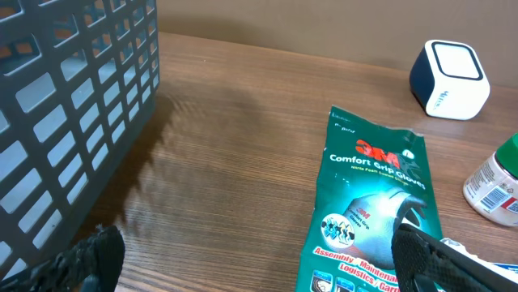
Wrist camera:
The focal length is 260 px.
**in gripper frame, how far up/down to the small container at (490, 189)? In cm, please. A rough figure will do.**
It's 9 cm down.

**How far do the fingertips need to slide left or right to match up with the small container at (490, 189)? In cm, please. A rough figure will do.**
Best guess: 24 cm to the right.

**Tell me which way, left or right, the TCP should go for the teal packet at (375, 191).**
Going by the photo, right.

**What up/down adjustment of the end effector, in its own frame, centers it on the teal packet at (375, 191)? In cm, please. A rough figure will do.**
It's 9 cm down.

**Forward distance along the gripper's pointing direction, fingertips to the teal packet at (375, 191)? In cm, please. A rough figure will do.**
About 16 cm.

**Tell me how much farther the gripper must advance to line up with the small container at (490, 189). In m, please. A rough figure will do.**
0.16 m from the fingertips.

